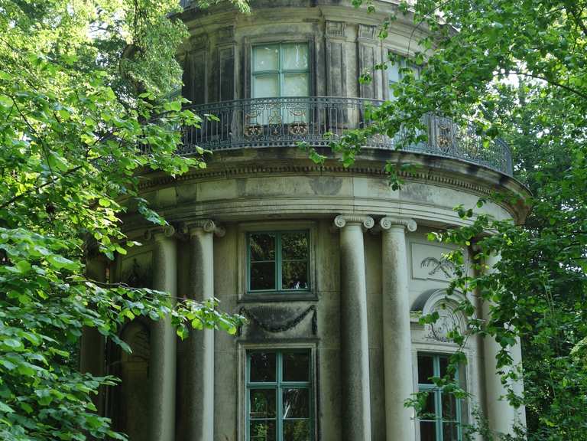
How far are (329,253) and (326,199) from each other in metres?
1.14

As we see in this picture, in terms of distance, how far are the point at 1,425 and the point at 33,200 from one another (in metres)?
3.87

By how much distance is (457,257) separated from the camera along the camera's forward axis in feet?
45.2

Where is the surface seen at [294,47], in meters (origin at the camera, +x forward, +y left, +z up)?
(20.25, -0.03, 3.84)

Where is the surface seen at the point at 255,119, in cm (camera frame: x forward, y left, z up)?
(1944, 81, 217)

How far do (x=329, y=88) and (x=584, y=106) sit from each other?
776 centimetres

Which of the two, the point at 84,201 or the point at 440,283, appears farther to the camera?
the point at 440,283

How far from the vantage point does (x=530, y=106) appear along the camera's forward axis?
15172mm

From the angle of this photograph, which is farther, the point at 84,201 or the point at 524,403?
the point at 524,403

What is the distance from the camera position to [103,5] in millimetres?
17766

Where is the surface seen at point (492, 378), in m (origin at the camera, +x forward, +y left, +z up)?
(19.38, -4.25, -3.37)

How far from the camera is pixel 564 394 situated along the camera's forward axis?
13.0 meters

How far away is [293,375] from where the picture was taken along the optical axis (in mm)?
18172

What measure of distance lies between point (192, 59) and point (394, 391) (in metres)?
8.87

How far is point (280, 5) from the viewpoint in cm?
2002

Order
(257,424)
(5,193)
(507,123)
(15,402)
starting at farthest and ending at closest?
(507,123) > (257,424) > (5,193) > (15,402)

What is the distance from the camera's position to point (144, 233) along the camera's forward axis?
19609 mm

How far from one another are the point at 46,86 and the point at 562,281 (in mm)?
7815

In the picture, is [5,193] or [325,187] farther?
[325,187]

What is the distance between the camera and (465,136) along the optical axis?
20.0m

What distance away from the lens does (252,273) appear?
61.8 feet

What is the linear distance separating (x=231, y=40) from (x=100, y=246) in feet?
33.4

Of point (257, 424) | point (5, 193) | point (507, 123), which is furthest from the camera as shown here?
point (507, 123)
